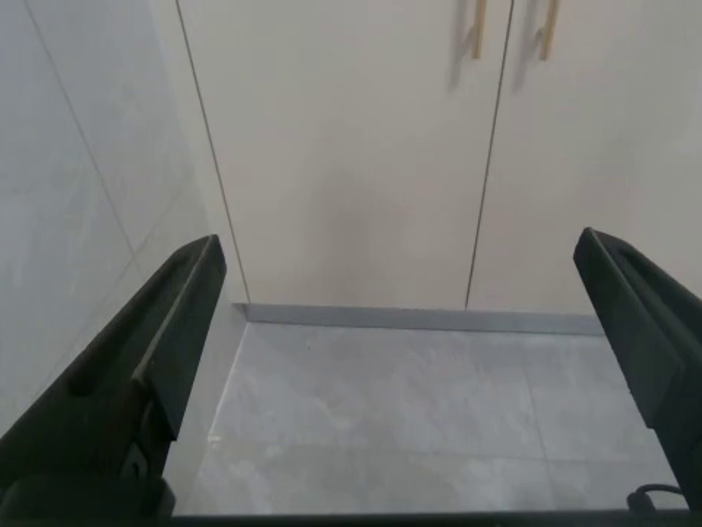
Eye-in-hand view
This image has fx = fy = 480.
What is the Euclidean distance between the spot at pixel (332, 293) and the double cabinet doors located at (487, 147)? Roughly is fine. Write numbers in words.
Thirty-eight centimetres

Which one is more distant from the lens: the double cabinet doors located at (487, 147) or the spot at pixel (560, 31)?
The double cabinet doors located at (487, 147)

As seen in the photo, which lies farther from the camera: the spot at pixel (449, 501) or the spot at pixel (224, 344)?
The spot at pixel (224, 344)

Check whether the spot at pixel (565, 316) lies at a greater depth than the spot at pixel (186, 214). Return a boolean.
True

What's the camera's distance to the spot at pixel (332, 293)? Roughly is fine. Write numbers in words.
Eighty-seven centimetres

